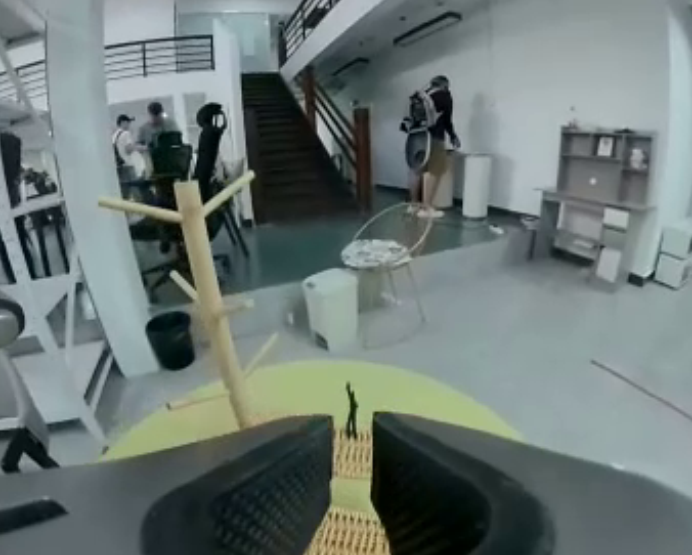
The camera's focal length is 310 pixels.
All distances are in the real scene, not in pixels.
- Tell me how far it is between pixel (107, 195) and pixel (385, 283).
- 5.7 ft
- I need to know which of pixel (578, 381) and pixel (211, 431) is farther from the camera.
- pixel (578, 381)
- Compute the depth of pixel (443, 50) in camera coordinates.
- 11.2 ft
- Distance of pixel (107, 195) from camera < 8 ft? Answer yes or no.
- yes
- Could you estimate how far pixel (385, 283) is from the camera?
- 7.0 ft
